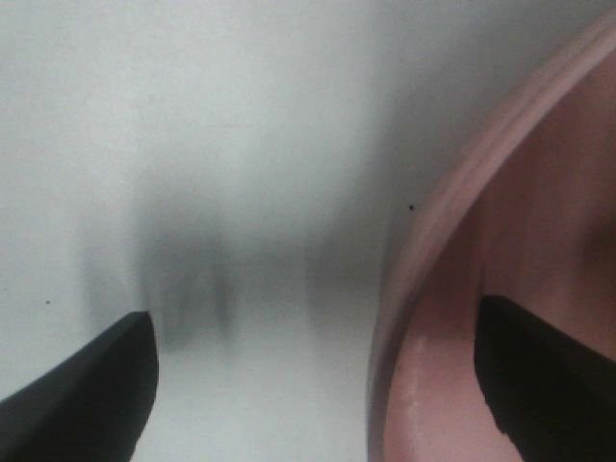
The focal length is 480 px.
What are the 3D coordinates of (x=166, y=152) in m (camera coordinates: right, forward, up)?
(-0.032, 0.110, 0.014)

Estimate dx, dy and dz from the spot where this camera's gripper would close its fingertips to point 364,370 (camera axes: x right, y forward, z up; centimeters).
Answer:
(1.5, 1.1, -1.2)

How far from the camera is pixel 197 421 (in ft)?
0.433

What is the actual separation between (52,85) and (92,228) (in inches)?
1.30

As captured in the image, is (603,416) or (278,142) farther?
(278,142)

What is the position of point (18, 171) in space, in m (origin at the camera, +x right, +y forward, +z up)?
(-0.065, 0.109, 0.009)

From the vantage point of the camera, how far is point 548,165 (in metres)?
0.113

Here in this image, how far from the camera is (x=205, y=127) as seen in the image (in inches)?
4.30

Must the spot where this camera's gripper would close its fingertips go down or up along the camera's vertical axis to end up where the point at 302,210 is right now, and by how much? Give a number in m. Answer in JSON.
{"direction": "up", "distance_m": 0.032}

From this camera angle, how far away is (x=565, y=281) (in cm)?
12.4

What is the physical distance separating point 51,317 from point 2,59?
6.1 cm

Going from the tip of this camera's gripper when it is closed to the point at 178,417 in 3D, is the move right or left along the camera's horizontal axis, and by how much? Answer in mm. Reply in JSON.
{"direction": "left", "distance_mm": 35}

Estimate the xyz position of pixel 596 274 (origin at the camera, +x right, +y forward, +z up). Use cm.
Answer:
(7.3, 12.4, -1.6)

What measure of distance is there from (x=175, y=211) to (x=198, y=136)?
0.062ft

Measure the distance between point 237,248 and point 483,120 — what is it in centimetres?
6.6

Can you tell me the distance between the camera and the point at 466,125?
0.373 ft

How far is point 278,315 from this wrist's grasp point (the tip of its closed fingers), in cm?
1.0

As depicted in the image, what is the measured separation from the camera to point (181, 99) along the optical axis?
0.107 m

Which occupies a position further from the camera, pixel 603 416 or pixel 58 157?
pixel 58 157

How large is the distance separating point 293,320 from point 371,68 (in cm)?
6.6

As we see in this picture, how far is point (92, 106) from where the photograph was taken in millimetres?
106

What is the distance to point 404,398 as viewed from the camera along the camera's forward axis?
0.129 metres

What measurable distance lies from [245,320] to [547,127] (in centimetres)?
8.6

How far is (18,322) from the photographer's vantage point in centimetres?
12.0
